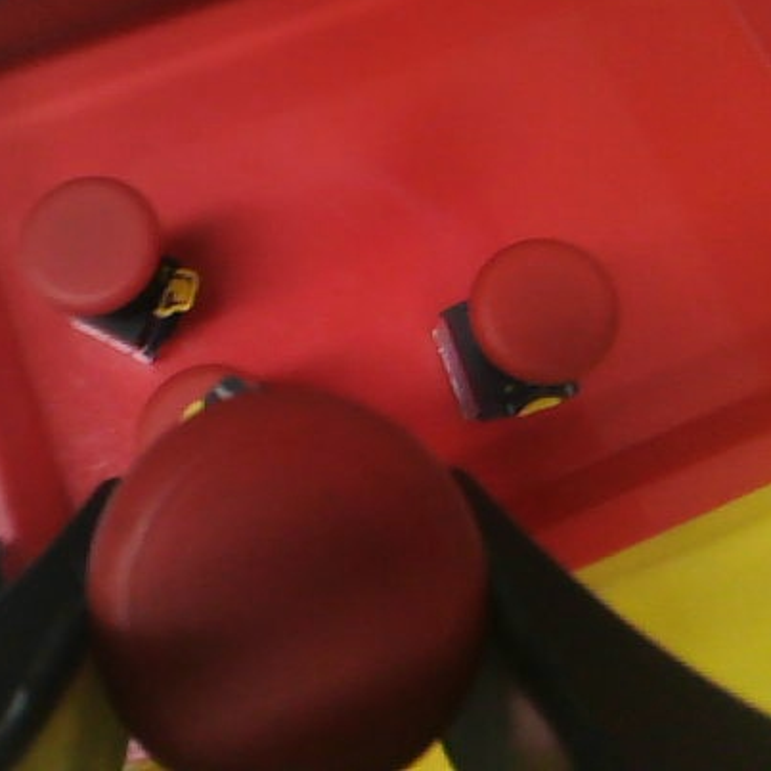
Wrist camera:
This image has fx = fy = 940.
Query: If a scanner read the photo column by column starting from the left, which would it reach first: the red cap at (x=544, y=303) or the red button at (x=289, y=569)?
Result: the red button
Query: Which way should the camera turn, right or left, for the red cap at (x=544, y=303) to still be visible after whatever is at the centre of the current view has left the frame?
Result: right
